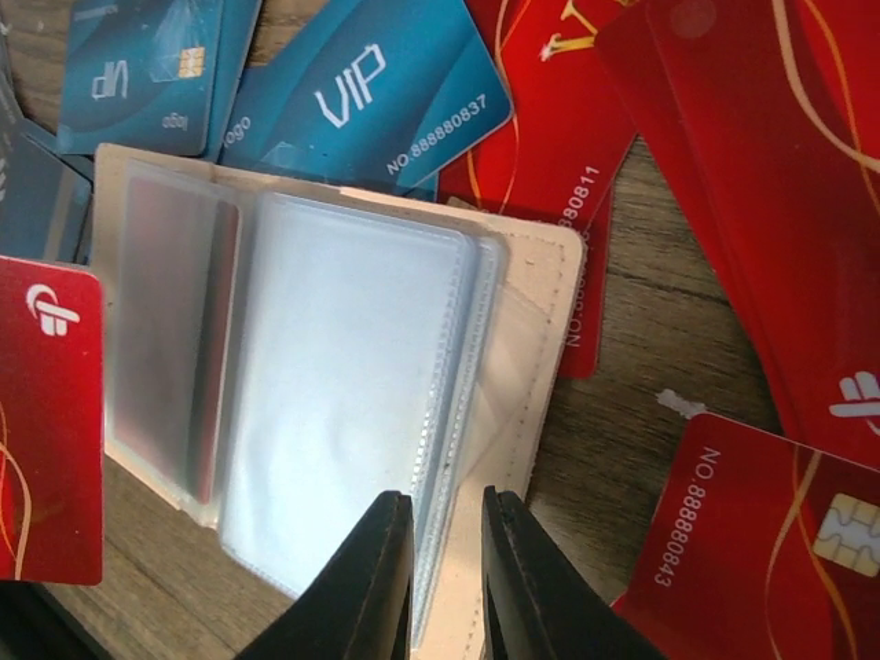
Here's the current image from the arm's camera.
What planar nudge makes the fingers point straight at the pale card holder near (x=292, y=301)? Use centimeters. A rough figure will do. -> The planar move that aligns the end effector with the pale card holder is 4 centimetres left and 2 centimetres up.
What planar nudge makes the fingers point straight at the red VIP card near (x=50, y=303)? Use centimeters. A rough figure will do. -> The planar move that aligns the end effector with the red VIP card near (x=50, y=303) is 8 centimetres left and 3 centimetres up.
